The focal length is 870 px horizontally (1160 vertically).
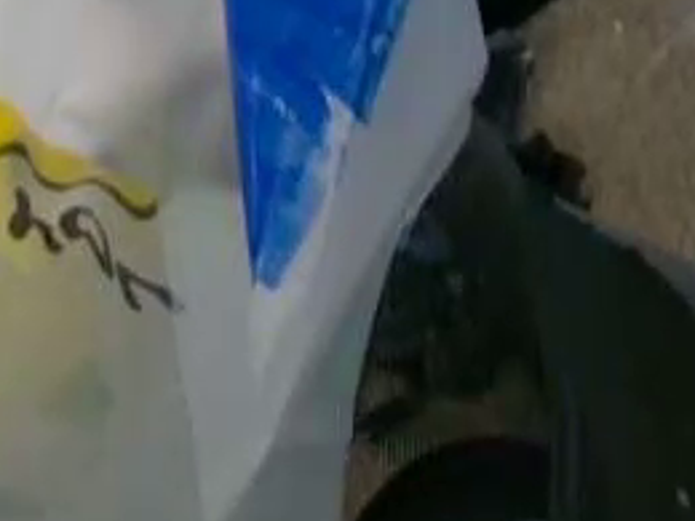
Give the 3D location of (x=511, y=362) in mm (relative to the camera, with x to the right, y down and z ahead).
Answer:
(85, 41, 501)

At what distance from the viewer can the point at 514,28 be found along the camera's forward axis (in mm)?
582

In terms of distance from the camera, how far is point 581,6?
0.567m

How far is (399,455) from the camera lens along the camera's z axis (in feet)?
1.695

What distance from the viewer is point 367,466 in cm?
52.3

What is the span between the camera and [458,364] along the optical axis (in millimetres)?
515

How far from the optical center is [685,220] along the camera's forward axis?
1.630 feet

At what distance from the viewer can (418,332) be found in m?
0.532

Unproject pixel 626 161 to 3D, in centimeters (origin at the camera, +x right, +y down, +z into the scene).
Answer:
(15.0, -4.1, 52.3)

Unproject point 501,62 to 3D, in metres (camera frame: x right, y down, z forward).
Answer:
(0.091, -0.091, 0.566)

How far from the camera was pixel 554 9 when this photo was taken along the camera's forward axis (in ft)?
1.887

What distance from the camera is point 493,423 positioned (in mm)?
496
